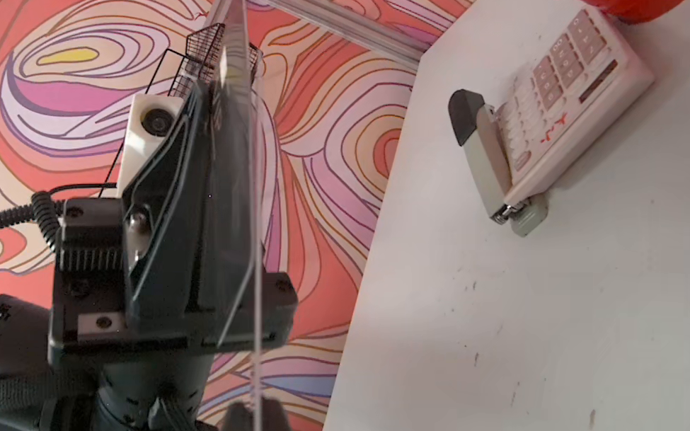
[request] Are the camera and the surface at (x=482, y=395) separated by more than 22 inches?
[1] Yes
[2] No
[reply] 2
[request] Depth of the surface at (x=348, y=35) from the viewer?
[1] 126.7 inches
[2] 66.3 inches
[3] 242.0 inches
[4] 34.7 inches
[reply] 4
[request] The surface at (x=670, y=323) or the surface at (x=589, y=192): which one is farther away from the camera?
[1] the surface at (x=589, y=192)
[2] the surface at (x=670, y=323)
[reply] 1
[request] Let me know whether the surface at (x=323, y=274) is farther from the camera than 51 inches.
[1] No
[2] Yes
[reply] 1
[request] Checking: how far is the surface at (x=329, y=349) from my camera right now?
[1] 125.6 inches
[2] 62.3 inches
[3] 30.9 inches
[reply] 3
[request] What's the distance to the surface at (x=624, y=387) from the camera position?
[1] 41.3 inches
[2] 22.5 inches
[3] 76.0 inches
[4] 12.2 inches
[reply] 4
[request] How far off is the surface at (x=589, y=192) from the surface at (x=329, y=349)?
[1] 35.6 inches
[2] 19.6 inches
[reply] 2
